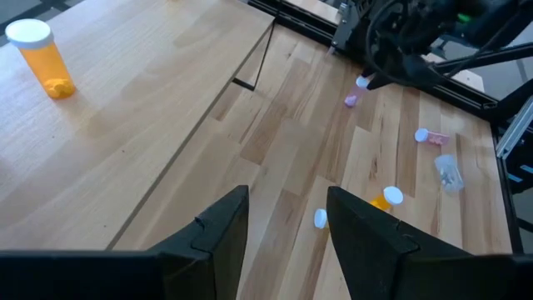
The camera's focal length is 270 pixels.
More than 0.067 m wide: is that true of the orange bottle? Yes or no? no
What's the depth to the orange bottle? 0.206 m
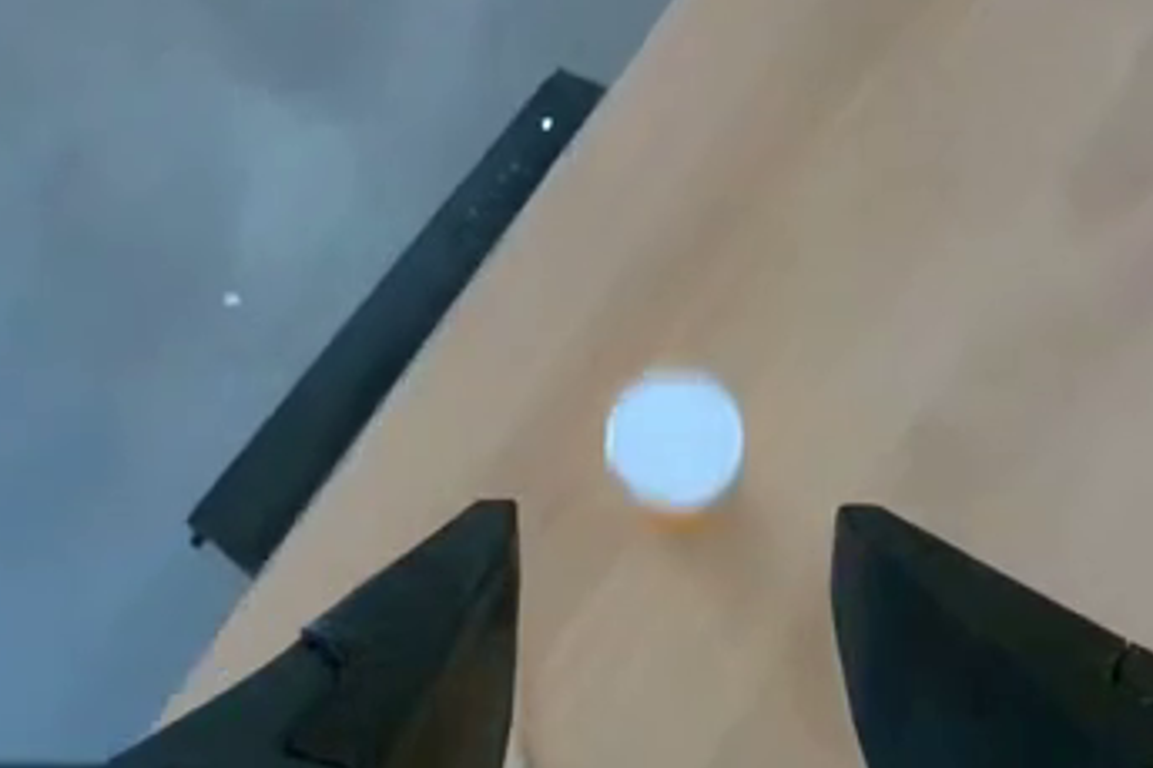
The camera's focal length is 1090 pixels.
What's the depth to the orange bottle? 0.211 m
